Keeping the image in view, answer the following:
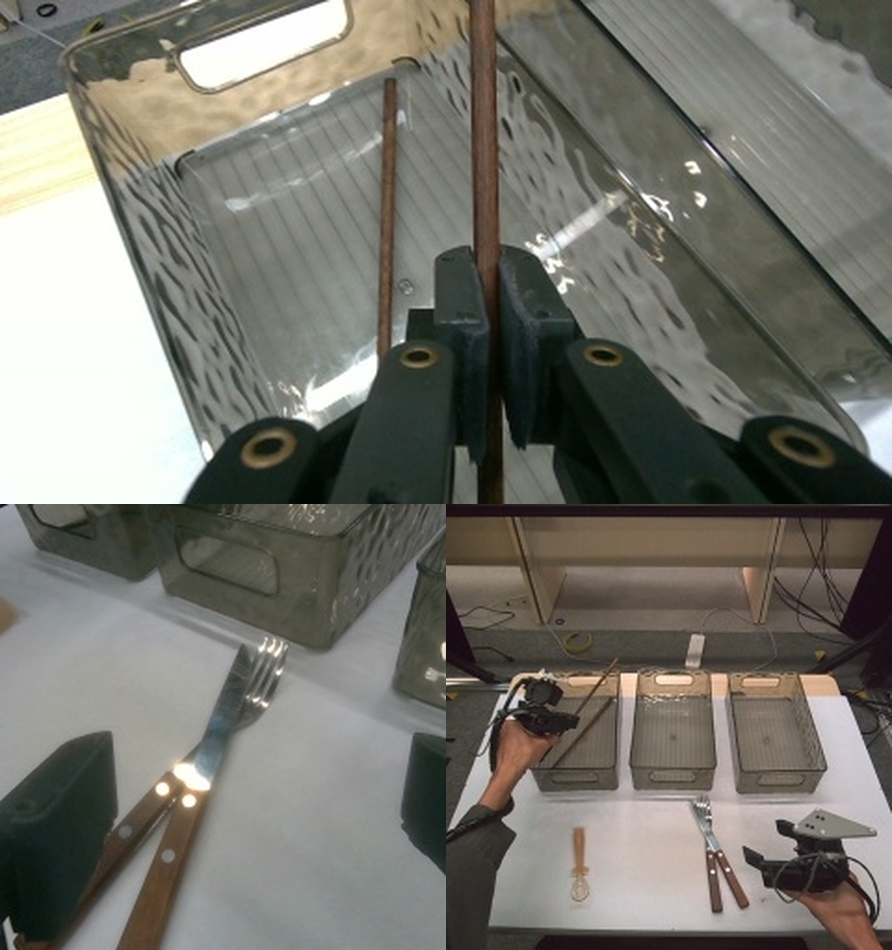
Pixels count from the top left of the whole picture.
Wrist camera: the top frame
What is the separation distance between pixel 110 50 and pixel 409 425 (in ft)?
0.72

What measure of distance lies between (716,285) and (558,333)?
9.3 cm

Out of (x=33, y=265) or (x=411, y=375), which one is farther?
(x=33, y=265)

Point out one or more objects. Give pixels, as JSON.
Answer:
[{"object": "brown chopstick", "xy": [485, 159]}]

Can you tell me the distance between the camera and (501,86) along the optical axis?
0.654ft

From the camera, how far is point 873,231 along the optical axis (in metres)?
0.23

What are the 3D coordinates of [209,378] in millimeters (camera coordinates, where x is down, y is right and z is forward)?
(41, -76, 145)

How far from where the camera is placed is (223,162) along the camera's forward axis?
0.24m

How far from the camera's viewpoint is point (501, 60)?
187 mm

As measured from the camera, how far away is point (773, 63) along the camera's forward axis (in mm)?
272

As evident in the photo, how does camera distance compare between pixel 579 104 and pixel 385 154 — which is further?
pixel 385 154

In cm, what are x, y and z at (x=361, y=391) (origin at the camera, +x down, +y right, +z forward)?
(5.9, -3.6, 19.5)

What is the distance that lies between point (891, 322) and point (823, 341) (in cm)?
10.2

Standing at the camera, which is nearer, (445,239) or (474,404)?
(474,404)

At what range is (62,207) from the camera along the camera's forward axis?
229mm

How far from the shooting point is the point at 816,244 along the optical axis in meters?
0.23

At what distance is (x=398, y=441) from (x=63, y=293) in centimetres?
23.2

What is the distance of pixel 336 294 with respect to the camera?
0.21 m
